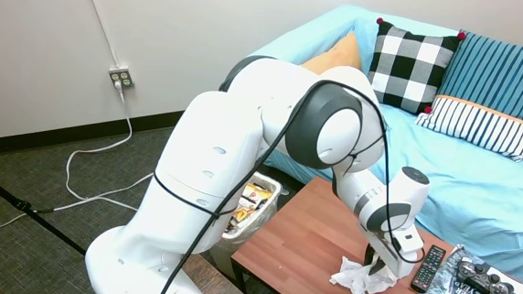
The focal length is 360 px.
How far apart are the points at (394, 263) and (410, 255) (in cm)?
4.9
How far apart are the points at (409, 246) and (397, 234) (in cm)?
3.7
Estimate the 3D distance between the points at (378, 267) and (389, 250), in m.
0.086
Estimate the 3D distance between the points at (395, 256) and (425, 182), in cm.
20.9
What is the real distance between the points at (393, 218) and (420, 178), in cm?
10.7
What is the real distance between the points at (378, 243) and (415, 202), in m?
0.180
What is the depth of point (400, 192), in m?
0.759
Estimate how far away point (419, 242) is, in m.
0.842
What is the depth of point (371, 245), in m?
0.965
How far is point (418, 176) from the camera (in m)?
0.772
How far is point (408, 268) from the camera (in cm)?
85.8
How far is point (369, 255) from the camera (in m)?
0.980
